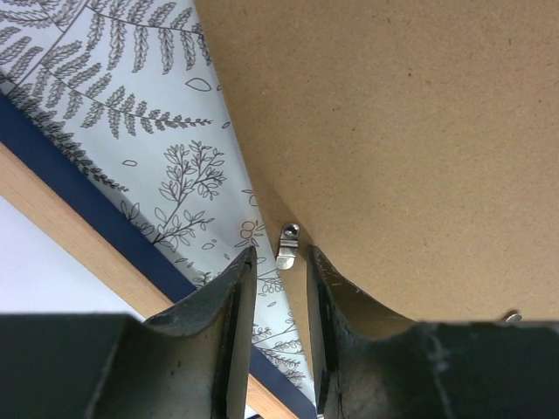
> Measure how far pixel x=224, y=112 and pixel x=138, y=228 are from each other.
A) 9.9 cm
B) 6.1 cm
B
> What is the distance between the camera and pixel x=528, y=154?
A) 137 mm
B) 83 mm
A
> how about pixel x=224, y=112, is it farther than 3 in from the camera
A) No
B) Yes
B
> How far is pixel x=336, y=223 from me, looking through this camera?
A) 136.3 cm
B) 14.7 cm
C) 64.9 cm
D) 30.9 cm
B
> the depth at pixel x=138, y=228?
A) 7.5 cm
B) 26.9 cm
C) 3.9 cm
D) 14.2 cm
D
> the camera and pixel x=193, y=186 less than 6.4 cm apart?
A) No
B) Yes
A
